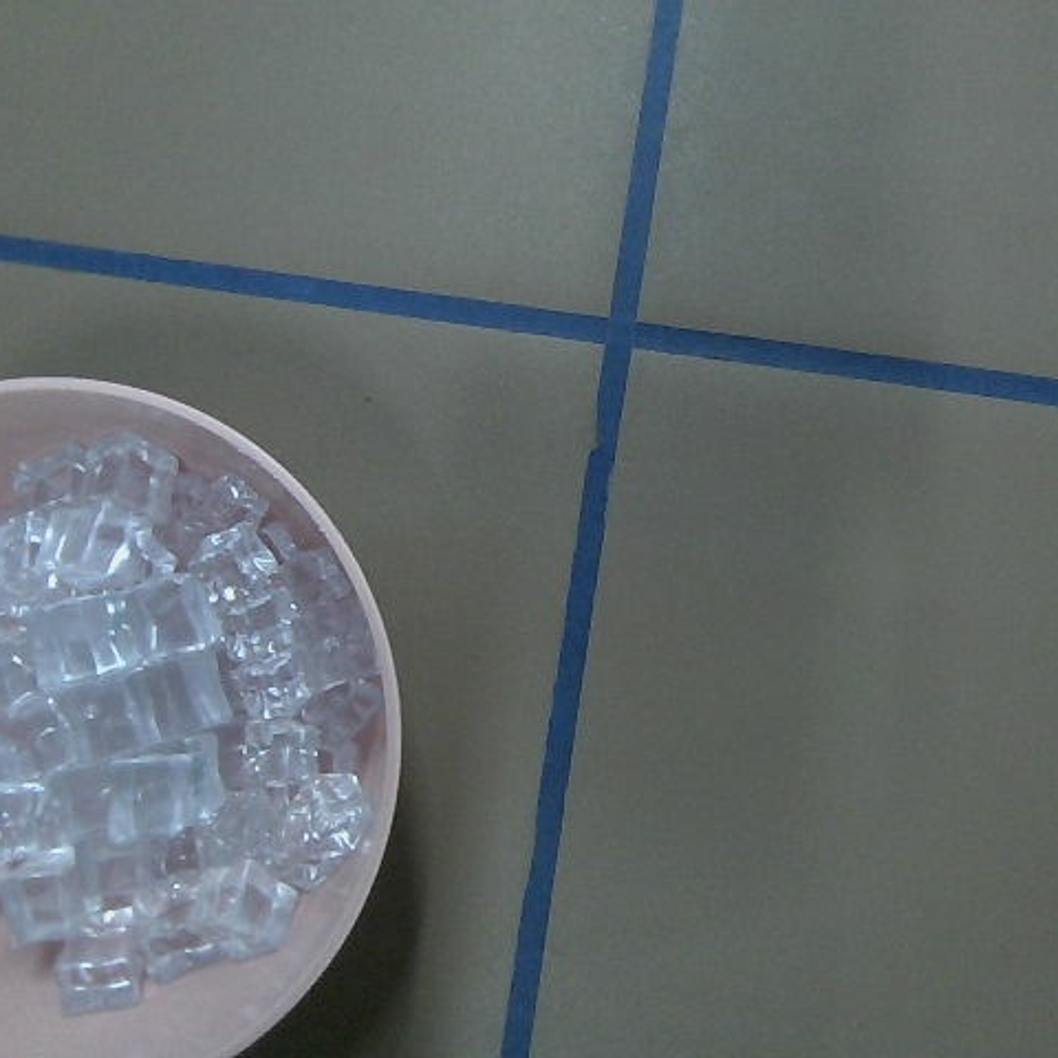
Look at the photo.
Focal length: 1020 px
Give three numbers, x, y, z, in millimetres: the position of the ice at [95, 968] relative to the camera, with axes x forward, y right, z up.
(323, -152, -141)

